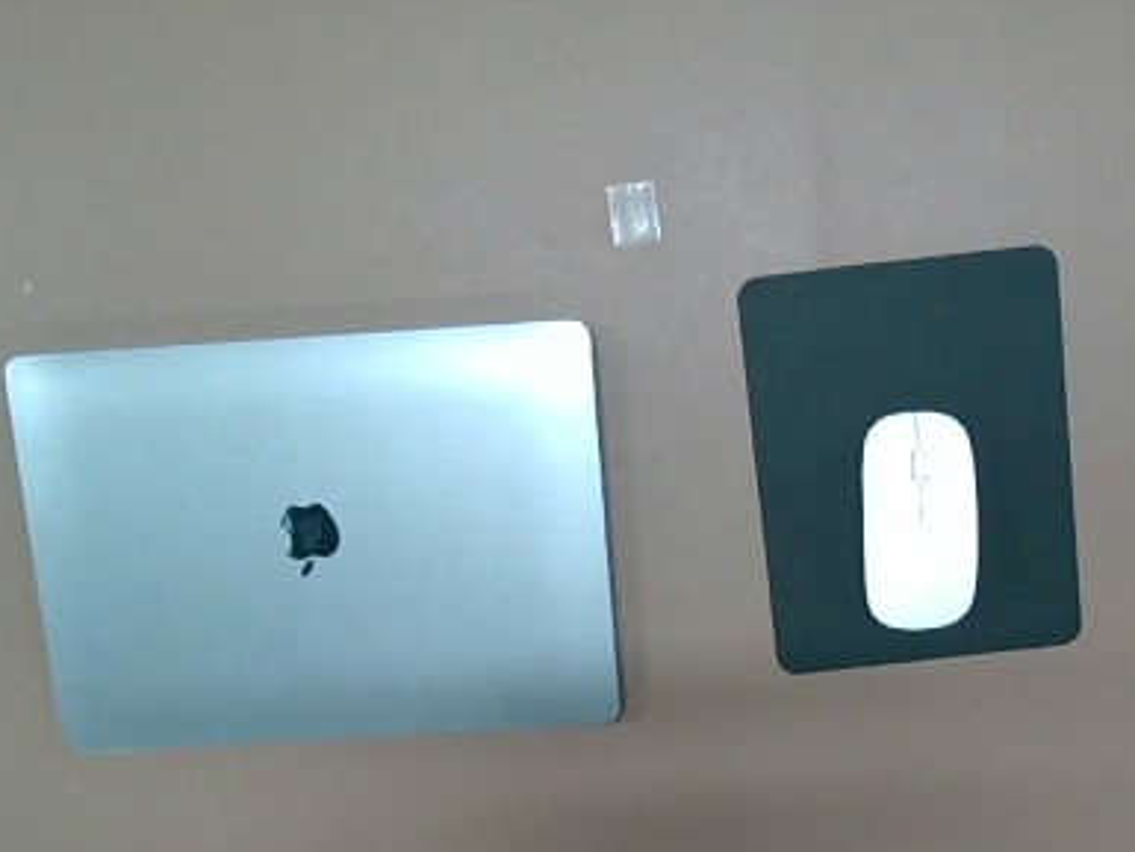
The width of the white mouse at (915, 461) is 58 mm.
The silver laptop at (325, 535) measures 208 mm across.
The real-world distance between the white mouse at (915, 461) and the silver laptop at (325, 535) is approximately 307 mm.
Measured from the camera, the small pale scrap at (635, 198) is 571 mm away.
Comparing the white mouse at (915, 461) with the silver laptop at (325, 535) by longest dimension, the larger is the silver laptop.
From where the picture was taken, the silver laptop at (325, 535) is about 592 mm away.
